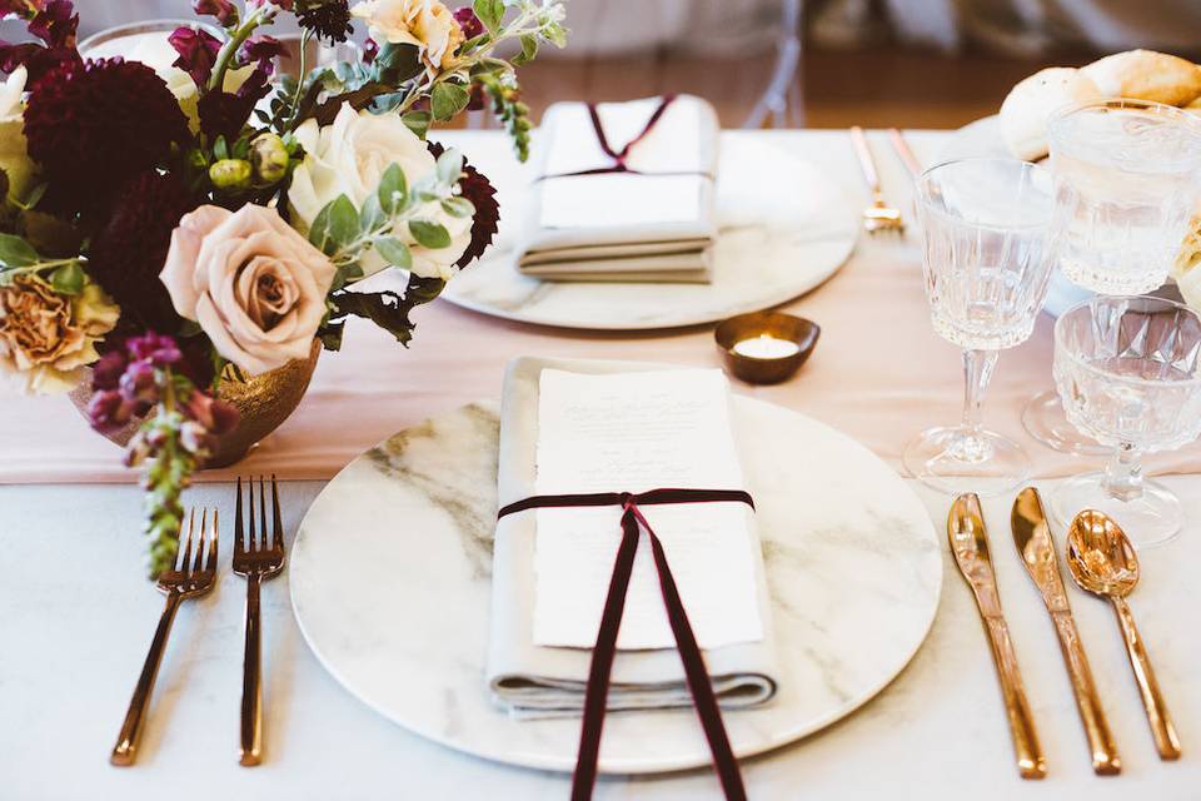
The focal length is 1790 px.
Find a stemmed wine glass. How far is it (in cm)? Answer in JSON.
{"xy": [981, 302], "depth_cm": 99.5}
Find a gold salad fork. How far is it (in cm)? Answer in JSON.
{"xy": [254, 573], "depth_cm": 91.9}
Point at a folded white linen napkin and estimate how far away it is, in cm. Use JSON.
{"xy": [516, 593], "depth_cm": 86.2}
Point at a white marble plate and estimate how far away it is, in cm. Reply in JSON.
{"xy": [440, 568], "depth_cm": 90.9}
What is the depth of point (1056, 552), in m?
0.938
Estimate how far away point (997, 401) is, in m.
1.071
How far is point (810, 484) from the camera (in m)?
0.966
